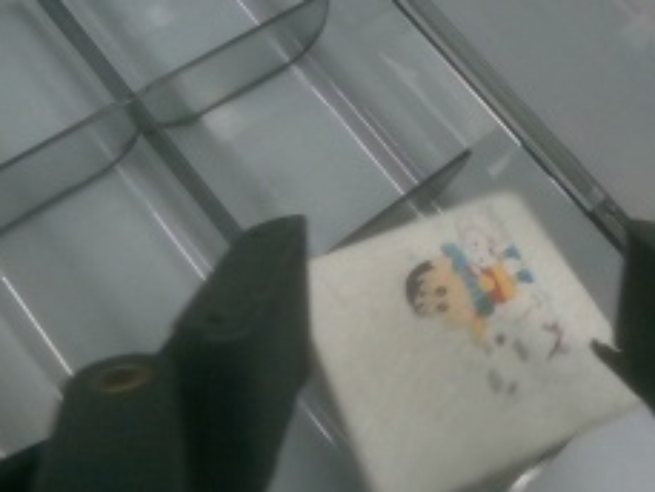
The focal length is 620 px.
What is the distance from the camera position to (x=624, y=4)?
0.21 metres

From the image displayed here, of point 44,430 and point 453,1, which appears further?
point 453,1

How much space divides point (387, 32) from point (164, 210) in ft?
0.28

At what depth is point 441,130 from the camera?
18.2 centimetres

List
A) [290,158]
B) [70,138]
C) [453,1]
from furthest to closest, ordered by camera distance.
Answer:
[453,1]
[290,158]
[70,138]

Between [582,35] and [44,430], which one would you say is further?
[582,35]

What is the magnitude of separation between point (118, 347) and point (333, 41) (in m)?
0.10

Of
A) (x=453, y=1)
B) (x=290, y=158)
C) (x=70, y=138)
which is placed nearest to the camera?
(x=70, y=138)

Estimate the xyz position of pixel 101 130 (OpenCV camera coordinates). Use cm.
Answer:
(-5.3, -2.8, 15.5)

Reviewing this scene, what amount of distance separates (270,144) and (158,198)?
0.03 metres

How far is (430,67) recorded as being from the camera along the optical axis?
18.7cm

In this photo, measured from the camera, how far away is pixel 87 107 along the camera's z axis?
0.577 feet

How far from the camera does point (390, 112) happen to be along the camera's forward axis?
18.2 cm

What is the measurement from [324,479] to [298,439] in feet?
0.04

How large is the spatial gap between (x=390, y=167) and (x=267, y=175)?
35 millimetres

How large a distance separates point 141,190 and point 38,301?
36 mm

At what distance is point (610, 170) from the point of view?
0.19m

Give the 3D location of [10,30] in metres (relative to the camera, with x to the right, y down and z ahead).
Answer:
(-0.086, -0.060, 0.180)

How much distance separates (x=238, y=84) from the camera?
0.570ft

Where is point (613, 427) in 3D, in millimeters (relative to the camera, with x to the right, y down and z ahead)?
(79, 50, 164)

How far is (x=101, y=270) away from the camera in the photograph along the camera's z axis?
163mm

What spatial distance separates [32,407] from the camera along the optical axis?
0.15 metres

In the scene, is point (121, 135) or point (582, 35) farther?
point (582, 35)
